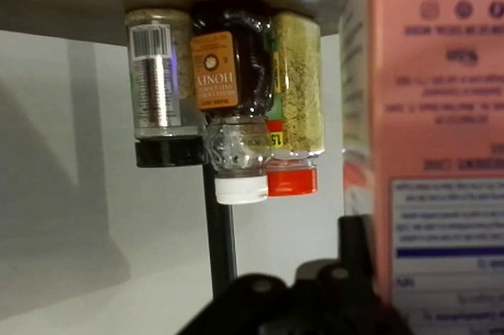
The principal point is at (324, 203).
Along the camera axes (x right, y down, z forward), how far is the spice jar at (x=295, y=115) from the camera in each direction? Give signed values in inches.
-0.9, -2.7, 16.3

